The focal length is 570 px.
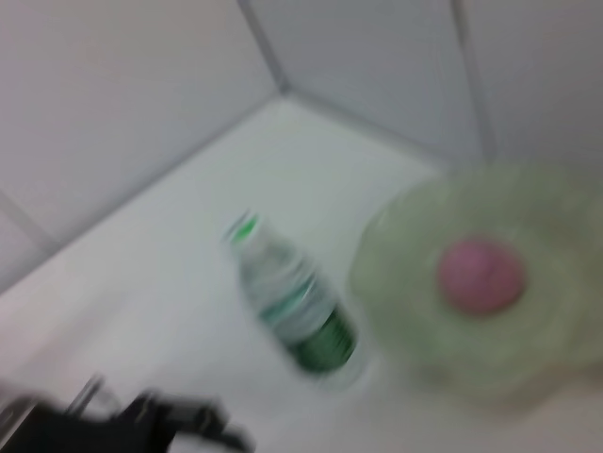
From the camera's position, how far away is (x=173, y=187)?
2.478 ft

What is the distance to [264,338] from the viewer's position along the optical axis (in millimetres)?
524

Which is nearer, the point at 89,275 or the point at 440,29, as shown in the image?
the point at 440,29

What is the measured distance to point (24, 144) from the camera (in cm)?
69.2

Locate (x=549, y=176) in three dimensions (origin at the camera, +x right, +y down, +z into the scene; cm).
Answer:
(19.3, -4.1, 45.8)

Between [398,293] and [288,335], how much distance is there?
0.108 meters

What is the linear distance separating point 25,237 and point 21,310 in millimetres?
101

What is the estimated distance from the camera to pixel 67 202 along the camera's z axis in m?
0.749

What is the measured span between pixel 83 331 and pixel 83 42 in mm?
333

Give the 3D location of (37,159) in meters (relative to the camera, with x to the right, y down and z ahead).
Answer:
(-0.332, -0.084, 0.707)

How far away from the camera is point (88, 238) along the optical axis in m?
0.747

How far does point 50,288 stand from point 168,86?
11.56 inches

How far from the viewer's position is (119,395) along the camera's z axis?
54.4cm

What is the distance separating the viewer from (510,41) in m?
0.412

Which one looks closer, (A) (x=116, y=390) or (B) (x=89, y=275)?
(A) (x=116, y=390)

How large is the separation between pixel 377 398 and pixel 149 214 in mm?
416

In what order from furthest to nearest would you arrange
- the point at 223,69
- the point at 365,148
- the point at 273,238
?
1. the point at 223,69
2. the point at 365,148
3. the point at 273,238

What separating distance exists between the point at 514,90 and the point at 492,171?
7.2cm

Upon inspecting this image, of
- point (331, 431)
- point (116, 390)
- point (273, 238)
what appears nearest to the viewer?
point (273, 238)

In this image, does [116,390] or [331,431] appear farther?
[116,390]

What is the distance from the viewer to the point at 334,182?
0.638 meters

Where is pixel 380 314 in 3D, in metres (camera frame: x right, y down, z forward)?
(0.055, 0.067, 0.437)

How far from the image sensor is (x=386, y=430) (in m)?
0.421
